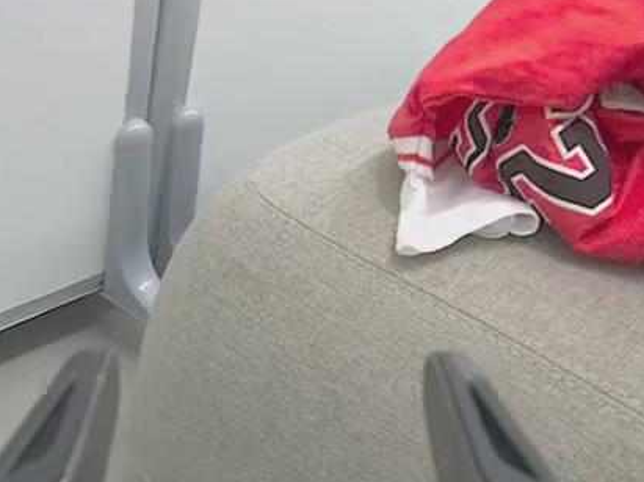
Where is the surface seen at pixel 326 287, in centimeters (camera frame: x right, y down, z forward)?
(0.3, 2.3, 38.1)

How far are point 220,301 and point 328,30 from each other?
0.538 meters

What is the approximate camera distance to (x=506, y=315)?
0.354 meters

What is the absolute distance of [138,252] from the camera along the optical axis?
0.742 m

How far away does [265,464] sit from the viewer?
0.401 meters

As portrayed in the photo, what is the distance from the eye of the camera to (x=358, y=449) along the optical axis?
36.6cm

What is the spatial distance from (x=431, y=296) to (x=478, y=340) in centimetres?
3.1

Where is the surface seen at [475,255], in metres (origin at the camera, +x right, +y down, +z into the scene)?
(0.074, 0.008, 0.377)

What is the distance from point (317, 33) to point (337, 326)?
559 mm

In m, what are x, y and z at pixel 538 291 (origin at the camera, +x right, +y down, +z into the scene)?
(0.100, 0.024, 0.362)

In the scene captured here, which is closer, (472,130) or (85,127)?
(472,130)

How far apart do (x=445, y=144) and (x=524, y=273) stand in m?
0.075

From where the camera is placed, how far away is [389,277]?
1.226ft

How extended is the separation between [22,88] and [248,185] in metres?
0.246

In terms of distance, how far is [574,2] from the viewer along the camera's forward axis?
0.355m

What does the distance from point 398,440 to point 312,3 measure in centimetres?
58.9

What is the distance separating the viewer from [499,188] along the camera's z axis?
1.307 ft

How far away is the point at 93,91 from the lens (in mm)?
636

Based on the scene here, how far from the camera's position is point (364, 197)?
41.0 centimetres
